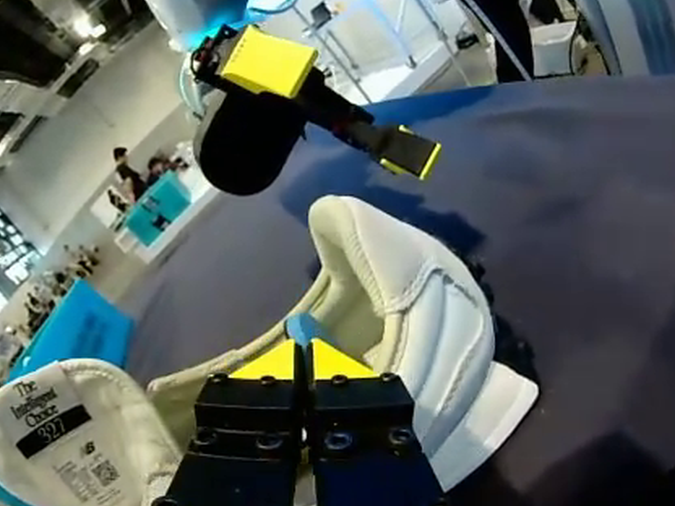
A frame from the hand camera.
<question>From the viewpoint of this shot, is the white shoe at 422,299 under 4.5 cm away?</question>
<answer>No.</answer>
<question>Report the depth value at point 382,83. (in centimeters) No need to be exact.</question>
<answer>286</answer>
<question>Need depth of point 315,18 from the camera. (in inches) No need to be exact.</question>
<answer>117</answer>
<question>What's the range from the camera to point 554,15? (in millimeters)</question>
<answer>1557</answer>
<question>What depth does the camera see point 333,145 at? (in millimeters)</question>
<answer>558</answer>
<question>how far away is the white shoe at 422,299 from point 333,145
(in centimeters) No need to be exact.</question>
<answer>49</answer>
